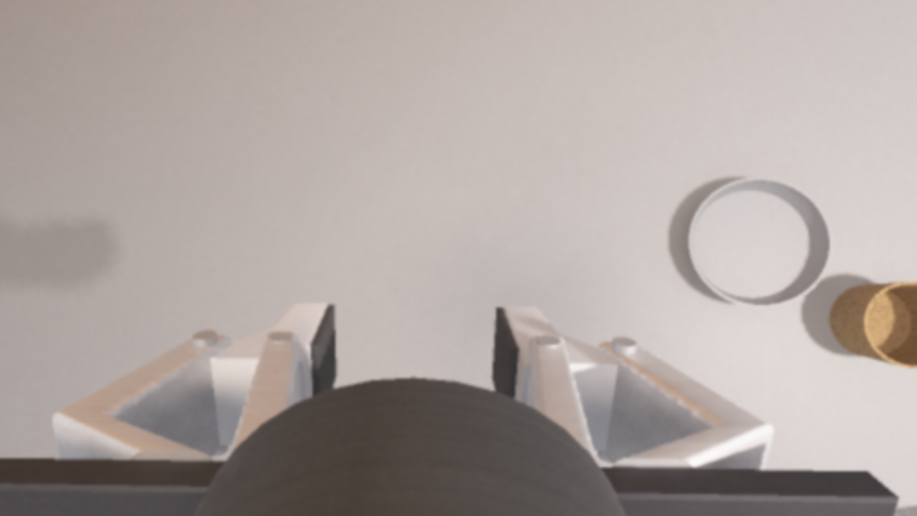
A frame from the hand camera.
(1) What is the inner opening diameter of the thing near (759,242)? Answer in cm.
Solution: 9.2
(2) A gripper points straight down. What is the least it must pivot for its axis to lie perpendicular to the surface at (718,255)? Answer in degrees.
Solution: 0
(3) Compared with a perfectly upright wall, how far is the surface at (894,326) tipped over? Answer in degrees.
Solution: 90
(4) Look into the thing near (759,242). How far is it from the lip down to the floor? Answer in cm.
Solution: 1.6
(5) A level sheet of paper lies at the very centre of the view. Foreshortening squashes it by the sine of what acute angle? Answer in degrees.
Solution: 83
